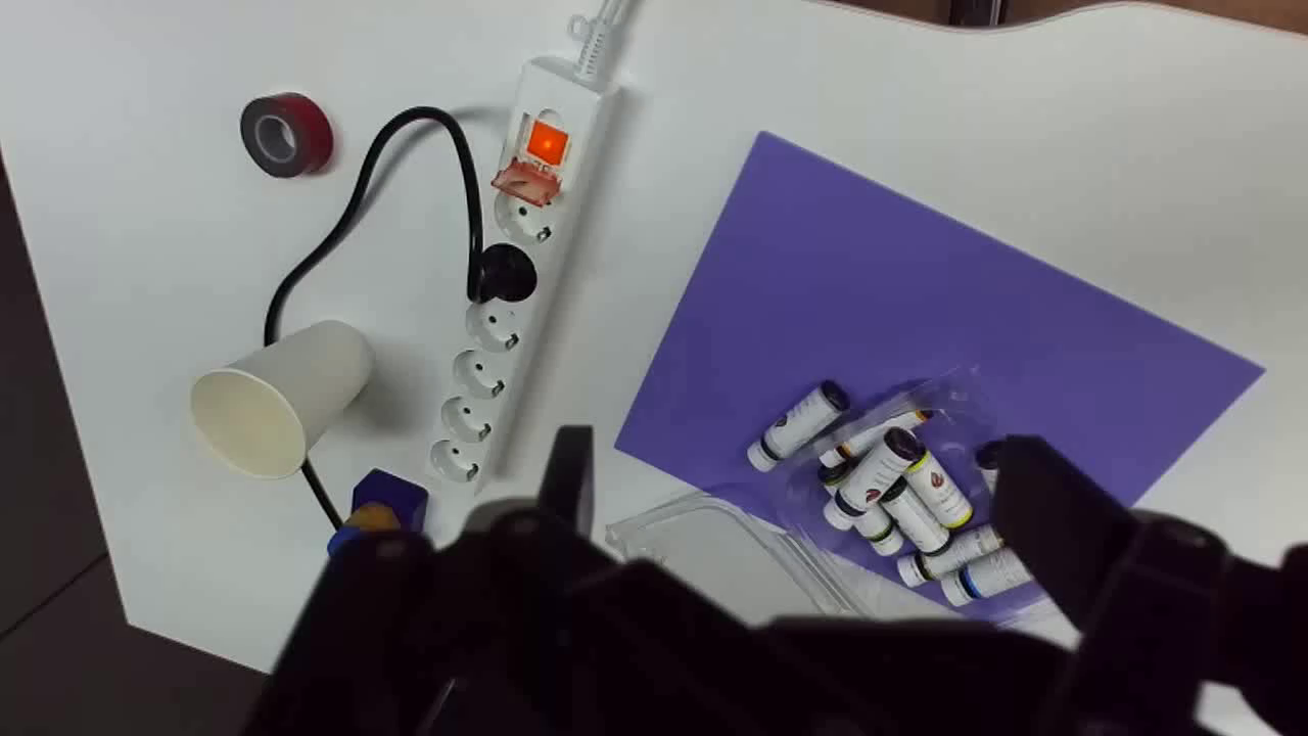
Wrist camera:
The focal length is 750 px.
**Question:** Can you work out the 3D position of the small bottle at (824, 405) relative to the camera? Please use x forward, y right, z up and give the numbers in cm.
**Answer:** (48.8, 10.8, -2.2)

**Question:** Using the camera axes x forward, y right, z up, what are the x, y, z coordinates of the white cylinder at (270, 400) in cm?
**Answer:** (52.2, -26.9, -2.0)

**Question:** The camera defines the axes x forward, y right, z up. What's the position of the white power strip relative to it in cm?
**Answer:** (42.1, -5.2, 15.3)

